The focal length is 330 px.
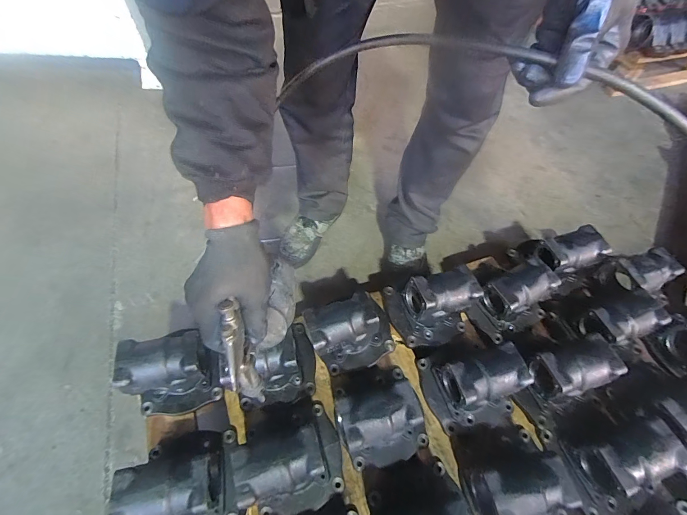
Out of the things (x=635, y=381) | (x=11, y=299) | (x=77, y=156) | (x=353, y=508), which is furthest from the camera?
(x=77, y=156)

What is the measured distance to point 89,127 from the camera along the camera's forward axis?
3.780 ft

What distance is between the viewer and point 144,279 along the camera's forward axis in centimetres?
84.3

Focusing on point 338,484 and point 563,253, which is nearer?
point 338,484

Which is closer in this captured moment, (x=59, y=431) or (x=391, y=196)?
(x=59, y=431)

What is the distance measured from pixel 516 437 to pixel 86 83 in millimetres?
1722

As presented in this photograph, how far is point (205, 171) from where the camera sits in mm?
318

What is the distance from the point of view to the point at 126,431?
25.86 inches

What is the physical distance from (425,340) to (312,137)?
48.0 centimetres

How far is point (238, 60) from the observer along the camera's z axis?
0.315 metres

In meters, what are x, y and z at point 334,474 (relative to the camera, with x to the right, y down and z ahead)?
(-0.015, 0.351, 0.534)

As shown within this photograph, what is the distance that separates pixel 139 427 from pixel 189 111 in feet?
2.154

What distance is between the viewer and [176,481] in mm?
451

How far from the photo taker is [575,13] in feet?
0.970

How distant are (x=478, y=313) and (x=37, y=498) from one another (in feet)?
2.966

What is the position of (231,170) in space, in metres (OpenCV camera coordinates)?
(-0.108, -0.083, 0.318)

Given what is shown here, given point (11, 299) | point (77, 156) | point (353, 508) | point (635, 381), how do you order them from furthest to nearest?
point (77, 156), point (11, 299), point (635, 381), point (353, 508)

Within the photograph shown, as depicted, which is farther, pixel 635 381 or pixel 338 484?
pixel 635 381

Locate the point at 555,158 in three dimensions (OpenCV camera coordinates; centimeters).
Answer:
(74.2, -34.7, 115.6)

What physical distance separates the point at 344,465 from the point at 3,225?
1103 millimetres

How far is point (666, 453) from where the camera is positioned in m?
0.484

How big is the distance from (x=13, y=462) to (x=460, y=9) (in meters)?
1.078

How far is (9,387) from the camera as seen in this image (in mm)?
699
